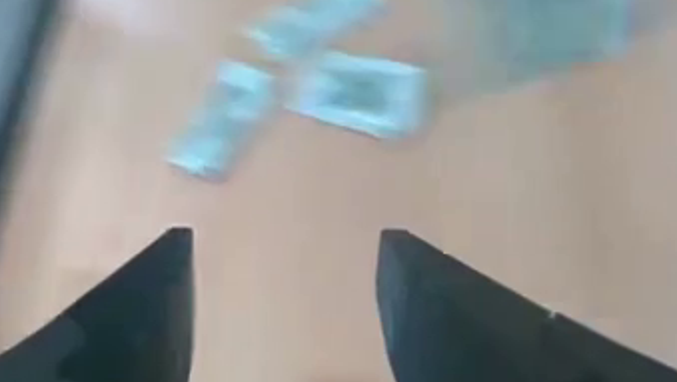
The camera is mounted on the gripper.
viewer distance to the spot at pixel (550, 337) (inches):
2.9
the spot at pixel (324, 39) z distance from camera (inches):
12.3
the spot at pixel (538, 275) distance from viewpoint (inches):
9.4
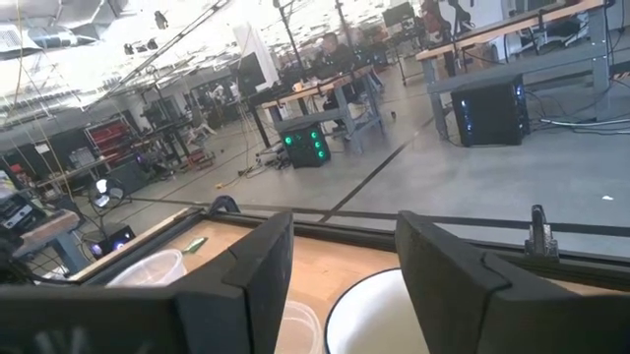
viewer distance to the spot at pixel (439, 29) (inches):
105.3
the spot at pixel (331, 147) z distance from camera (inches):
141.6
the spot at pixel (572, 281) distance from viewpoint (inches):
10.7
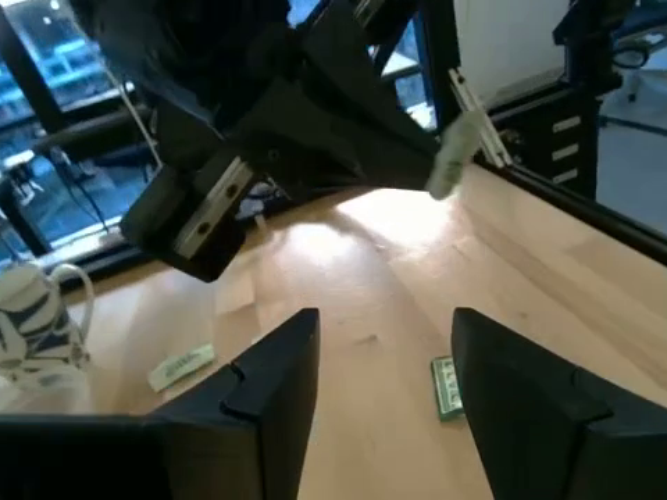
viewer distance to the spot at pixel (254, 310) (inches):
18.1
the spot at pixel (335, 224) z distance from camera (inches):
22.5
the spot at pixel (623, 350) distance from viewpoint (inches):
11.9
